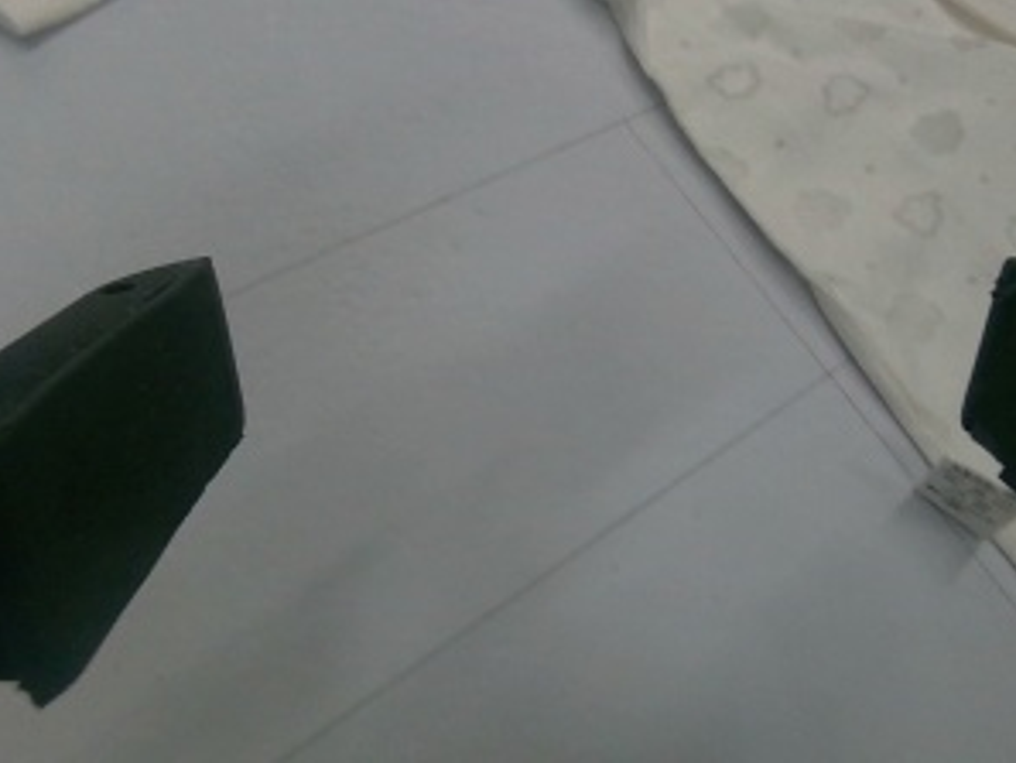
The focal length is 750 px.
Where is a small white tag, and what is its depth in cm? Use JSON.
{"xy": [966, 501], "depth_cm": 17.3}
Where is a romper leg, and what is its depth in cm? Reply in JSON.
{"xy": [891, 148], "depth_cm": 22.3}
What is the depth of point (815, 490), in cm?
17.9
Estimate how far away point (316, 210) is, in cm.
18.6
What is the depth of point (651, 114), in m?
0.219
